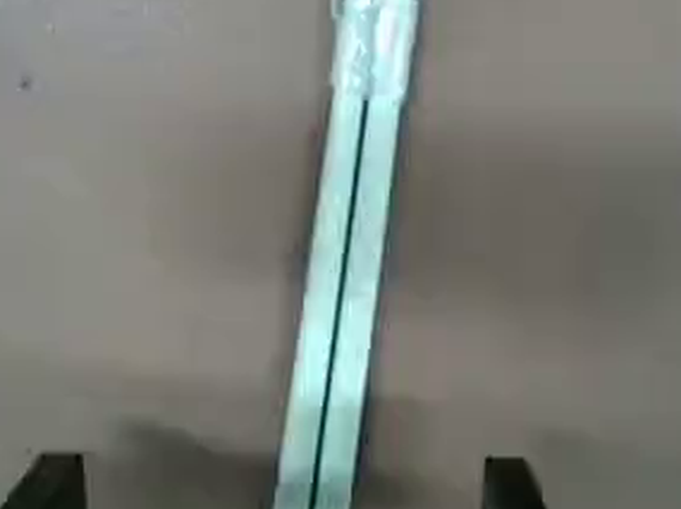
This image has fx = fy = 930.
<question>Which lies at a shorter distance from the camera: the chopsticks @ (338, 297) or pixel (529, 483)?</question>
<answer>pixel (529, 483)</answer>
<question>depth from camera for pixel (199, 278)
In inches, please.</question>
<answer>6.9</answer>
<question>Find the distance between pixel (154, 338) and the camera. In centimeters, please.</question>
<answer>17.6</answer>
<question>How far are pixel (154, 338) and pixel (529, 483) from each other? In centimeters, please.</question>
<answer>7.6</answer>
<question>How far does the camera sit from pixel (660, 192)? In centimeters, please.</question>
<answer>17.1</answer>
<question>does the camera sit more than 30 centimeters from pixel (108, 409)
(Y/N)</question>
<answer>N</answer>
